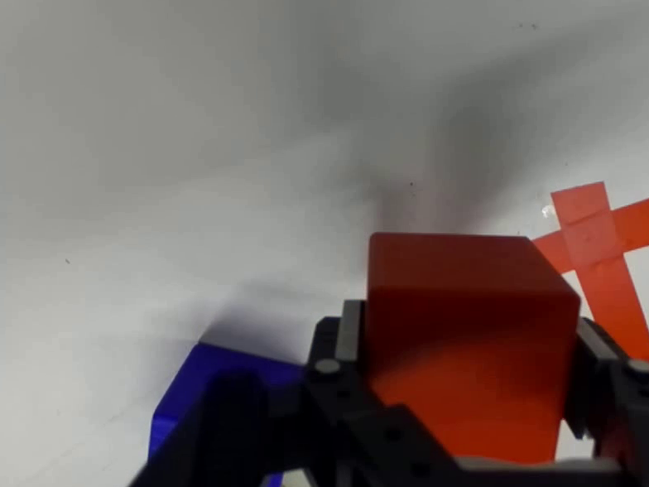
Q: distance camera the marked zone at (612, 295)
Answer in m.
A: Around 0.217 m.
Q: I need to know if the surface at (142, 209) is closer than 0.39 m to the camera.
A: Yes.
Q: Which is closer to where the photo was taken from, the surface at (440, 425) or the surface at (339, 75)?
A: The surface at (440, 425).
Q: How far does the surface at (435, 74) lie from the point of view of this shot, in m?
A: Around 0.196 m.
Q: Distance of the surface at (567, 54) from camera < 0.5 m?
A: Yes.
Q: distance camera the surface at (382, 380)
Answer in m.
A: Around 0.141 m.
